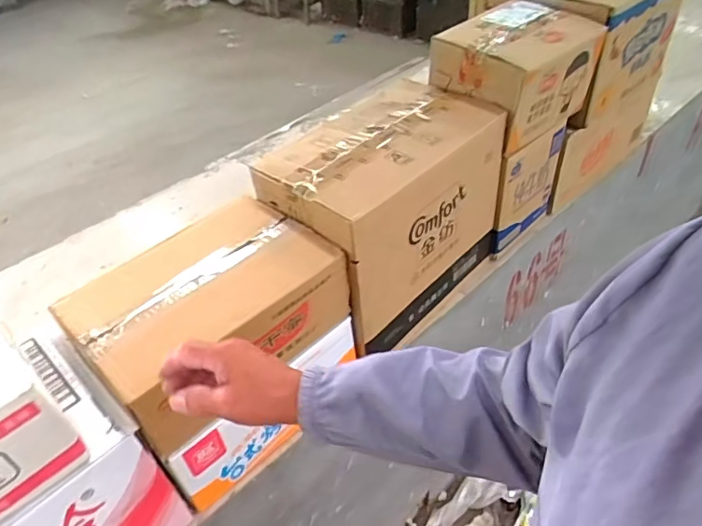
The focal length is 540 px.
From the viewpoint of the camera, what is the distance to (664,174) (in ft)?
5.57

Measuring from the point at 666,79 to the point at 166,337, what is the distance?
5.211 feet

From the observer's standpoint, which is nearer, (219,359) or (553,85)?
(219,359)

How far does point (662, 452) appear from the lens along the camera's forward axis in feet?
0.84

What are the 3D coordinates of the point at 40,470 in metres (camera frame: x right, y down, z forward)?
(-0.314, 0.210, 0.547)

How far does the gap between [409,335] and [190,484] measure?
42.6cm

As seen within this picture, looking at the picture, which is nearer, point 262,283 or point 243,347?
point 243,347

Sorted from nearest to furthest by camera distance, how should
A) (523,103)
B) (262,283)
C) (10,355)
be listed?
(10,355), (262,283), (523,103)

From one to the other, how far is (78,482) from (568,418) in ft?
1.72

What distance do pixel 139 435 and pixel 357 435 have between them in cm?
27.8

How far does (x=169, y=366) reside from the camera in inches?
20.51

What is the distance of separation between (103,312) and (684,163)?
1.81 meters

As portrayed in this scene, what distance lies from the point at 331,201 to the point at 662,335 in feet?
1.64

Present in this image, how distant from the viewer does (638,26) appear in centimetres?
101.8

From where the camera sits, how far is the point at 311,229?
768 mm

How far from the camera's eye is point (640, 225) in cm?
175.5

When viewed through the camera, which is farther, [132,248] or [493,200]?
[132,248]

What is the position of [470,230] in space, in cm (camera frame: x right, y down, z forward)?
(21.3, -5.8, 96.6)

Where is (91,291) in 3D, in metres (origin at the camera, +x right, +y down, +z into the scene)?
(-0.349, 0.038, 0.728)

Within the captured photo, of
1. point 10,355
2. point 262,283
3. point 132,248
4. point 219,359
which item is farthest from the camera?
point 132,248

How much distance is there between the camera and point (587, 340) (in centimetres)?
32.0

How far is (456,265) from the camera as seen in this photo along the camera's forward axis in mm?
987

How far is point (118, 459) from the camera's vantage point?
612 mm
